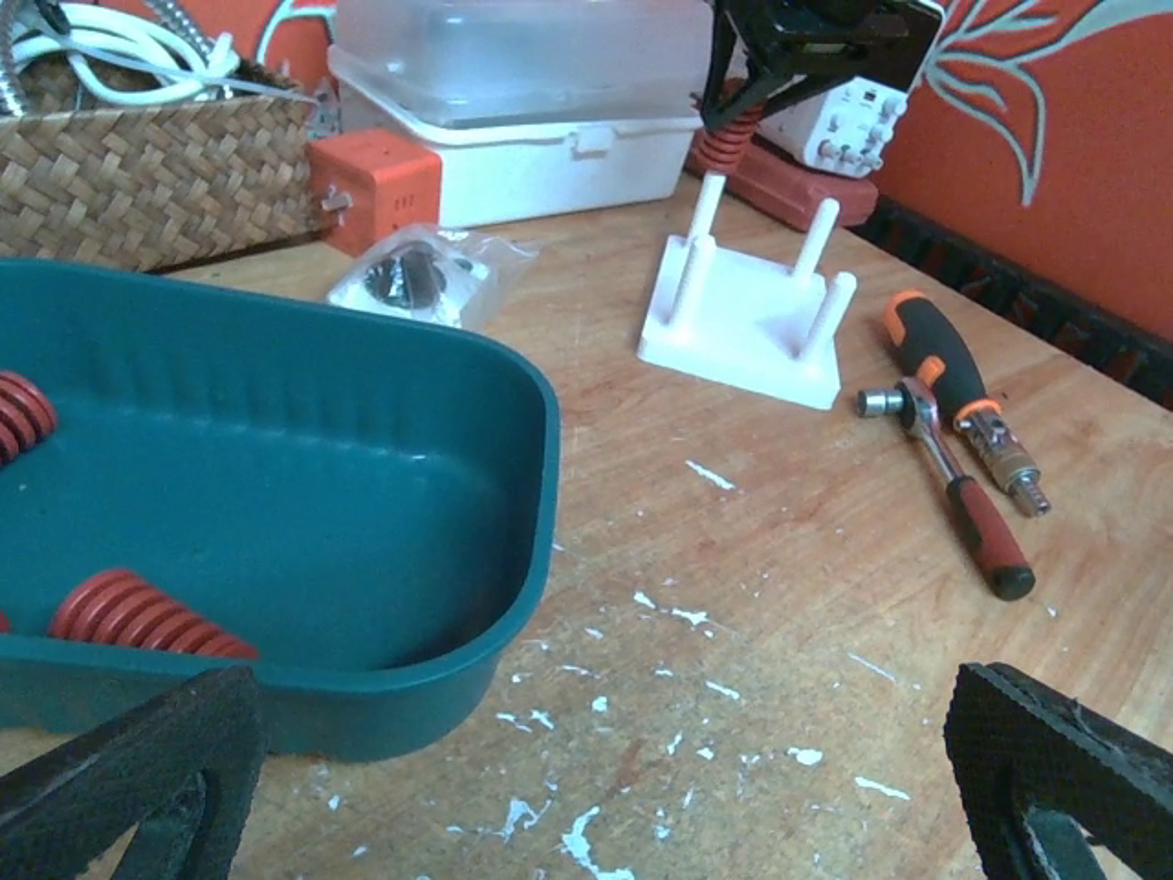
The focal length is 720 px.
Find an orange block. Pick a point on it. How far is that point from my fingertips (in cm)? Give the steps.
Where the fingertips would meet: at (604, 700), depth: about 9.5 cm
Orange block: at (380, 178), depth: about 41.0 cm
Forward = object depth - fingertip depth = 41.0 - 9.5 = 31.5 cm
Right of the fingertips: about -12.7 cm
Down from the fingertips: about -18.9 cm
Straight-line distance = sqrt(forward^2 + right^2 + down^2) = sqrt(31.5^2 + (-12.7)^2 + (-18.9)^2) = 38.9 cm
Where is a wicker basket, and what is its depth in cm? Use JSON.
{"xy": [169, 184], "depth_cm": 35.9}
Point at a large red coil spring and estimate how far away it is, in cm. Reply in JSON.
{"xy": [112, 609], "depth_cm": 21.0}
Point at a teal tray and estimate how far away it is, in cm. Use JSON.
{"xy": [332, 477], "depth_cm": 30.0}
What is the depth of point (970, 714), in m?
0.089
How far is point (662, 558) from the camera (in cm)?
30.8
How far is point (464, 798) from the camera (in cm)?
21.6
